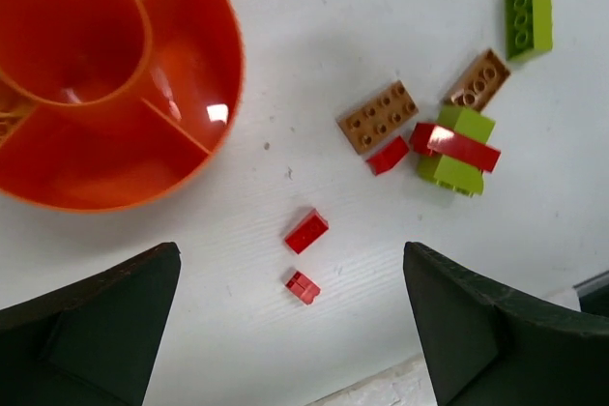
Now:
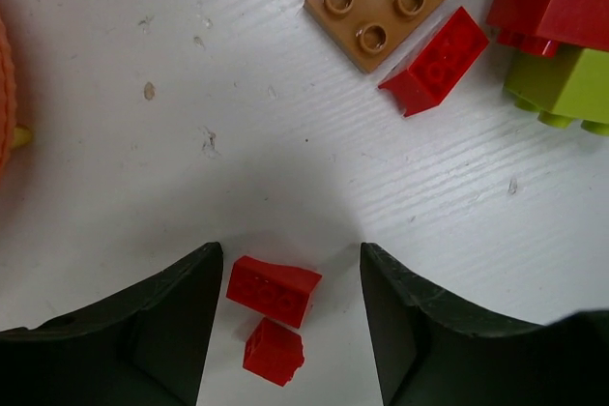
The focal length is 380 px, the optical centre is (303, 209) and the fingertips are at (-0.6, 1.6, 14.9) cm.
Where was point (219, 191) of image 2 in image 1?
[288, 197]
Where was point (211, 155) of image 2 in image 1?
[288, 179]
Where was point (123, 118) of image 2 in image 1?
[252, 155]
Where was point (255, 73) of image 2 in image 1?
[313, 147]
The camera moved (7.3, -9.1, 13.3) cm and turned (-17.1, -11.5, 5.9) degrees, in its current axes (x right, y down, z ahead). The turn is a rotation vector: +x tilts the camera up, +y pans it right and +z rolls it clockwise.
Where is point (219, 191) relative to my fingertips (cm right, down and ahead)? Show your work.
Same point in image 1: (288, 197)
Lens distortion: small
With the camera's turn undone = (288, 197) rotated by (17.1, 11.5, -5.9) degrees = (359, 75)
Shift in x = 359 - 219 = 140 px
Pixels from centre = 359 - 303 = 56 px
Depth = (focal length * move right - pixels from centre * move ahead) / shift = (380 * 7.3 - 56 * 13.3) / 140 = (2774 - 744.8) / 140 = 2029.2 / 140 = 14.5 cm
Right of the camera = (x - centre x) * depth / focal length = (219 - 303) * 14.5 / 380 = -3.2 cm
Down from the camera = (y - centre y) * depth / focal length = (191 - 209) * 14.5 / 380 = -0.7 cm
Offset = (right, down, depth) - fingertips = (-3.2, -0.7, 14.5) - (-0.6, 1.6, 14.9) = (-2.6, -2.3, -0.4) cm
Between the fingers? no
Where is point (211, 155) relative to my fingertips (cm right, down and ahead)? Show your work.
Same point in image 1: (288, 179)
Lens distortion: small
With the camera's turn undone = (288, 179) rotated by (17.1, 11.5, -5.9) degrees = (357, 55)
Shift in x = 357 - 211 = 146 px
Pixels from centre = 357 - 303 = 54 px
Depth = (focal length * move right - pixels from centre * move ahead) / shift = (380 * 7.3 - 54 * 13.3) / 146 = (2774 - 718.2) / 146 = 2055.8 / 146 = 14.1 cm
Right of the camera = (x - centre x) * depth / focal length = (211 - 303) * 14.1 / 380 = -3.4 cm
Down from the camera = (y - centre y) * depth / focal length = (155 - 209) * 14.1 / 380 = -2.0 cm
Offset = (right, down, depth) - fingertips = (-3.4, -2.0, 14.1) - (-0.6, 1.6, 14.9) = (-2.8, -3.6, -0.8) cm
Between the fingers? no
